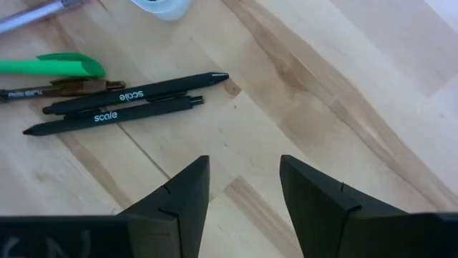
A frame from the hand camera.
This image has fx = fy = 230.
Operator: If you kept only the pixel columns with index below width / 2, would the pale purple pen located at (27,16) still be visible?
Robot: Yes.
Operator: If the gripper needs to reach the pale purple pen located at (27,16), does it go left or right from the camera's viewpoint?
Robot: Left.
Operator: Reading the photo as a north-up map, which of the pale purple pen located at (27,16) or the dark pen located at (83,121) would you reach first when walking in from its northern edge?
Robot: The pale purple pen.
